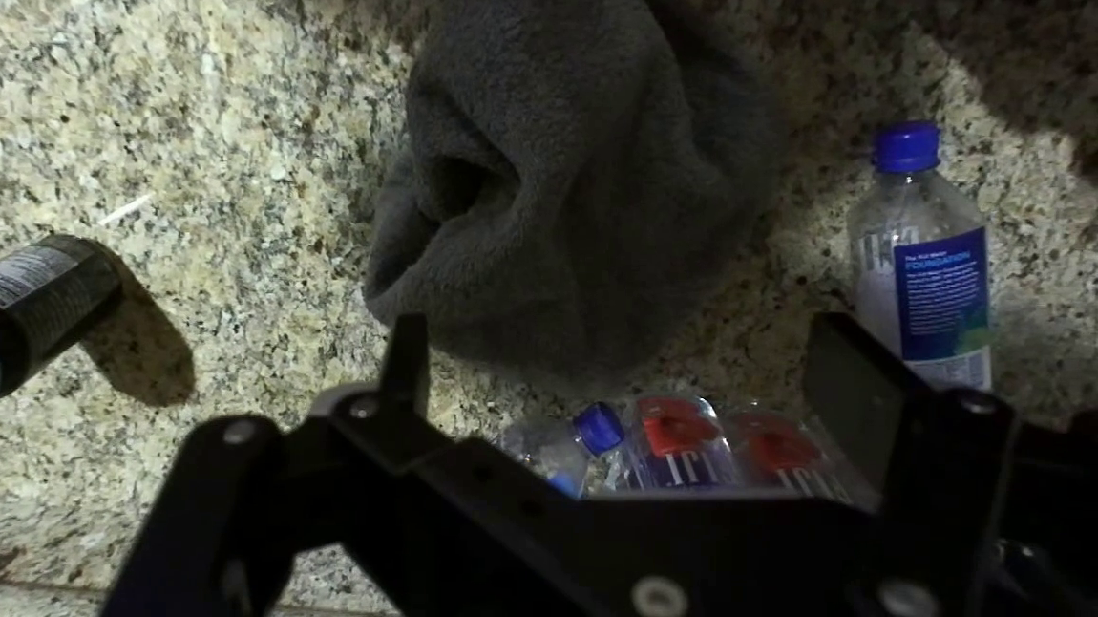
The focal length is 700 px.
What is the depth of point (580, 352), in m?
0.416
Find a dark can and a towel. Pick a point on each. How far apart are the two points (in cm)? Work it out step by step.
Dark can: at (10, 321), depth ≈ 36.8 cm
Towel: at (582, 149), depth ≈ 32.5 cm
Gap in the image plane ≈ 30.6 cm
Depth gap = 36.8 - 32.5 = 4.3 cm
Distance = sqrt(gap in the image plane^2 + depth gap^2) = sqrt(30.6^2 + 4.3^2) = 30.9 cm
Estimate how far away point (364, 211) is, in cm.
45.1
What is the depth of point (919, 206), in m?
0.396
